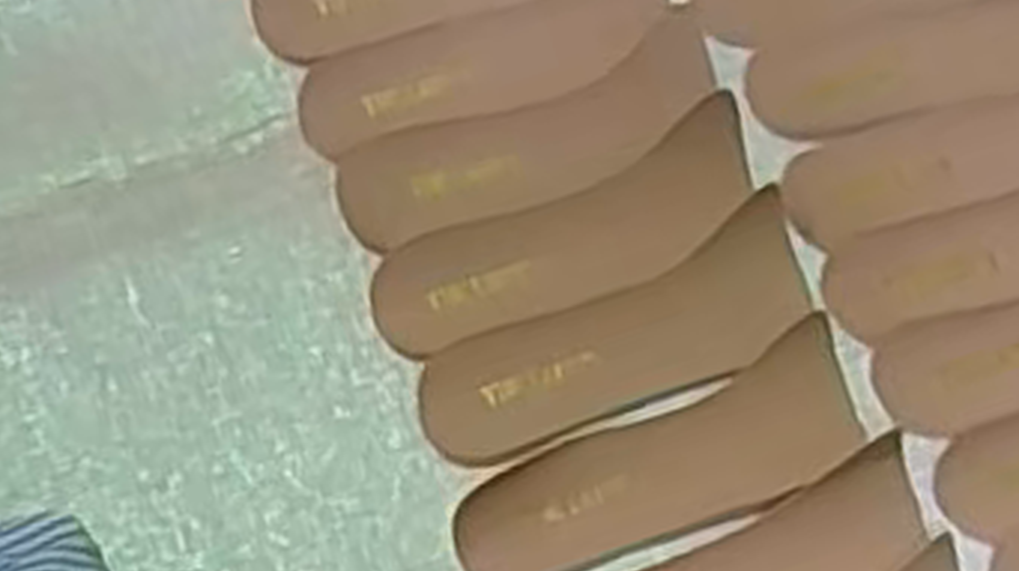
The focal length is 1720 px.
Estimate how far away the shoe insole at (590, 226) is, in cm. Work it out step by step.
Edges: (380, 335), (744, 157)
Actual size ≈ 14.7 cm
Apparent size = sqrt((744 - 380)^2 + (335 - 157)^2) = 405 px
Depth = focal length * actual size / apparent size = 1720 * 14.7 / 405 = 62.4 cm
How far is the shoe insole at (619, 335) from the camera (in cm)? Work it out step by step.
Edges: (429, 441), (796, 257)
Actual size ≈ 14.6 cm
Apparent size = sqrt((796 - 429)^2 + (441 - 257)^2) = 411 px
Depth = focal length * actual size / apparent size = 1720 * 14.6 / 411 = 61.1 cm
